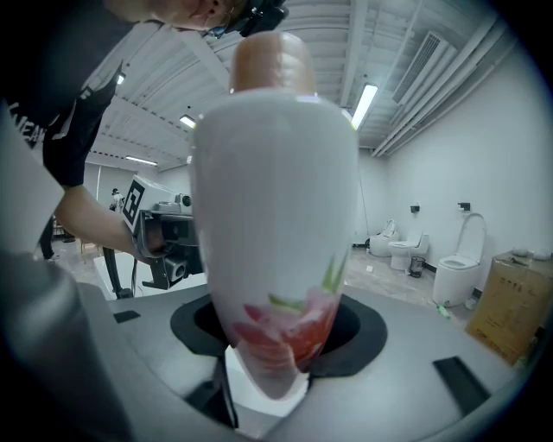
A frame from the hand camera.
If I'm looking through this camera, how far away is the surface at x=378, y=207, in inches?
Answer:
Roughly 124.2 in.
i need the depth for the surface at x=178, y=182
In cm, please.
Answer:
Roughly 495.9 cm from the viewpoint.
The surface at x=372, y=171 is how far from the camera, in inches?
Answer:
About 124.4 in.
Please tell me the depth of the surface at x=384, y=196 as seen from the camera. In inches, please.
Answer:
It's 121.8 in away.
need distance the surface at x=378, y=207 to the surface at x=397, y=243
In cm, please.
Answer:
About 163.1 cm.
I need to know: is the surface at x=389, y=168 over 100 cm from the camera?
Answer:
yes
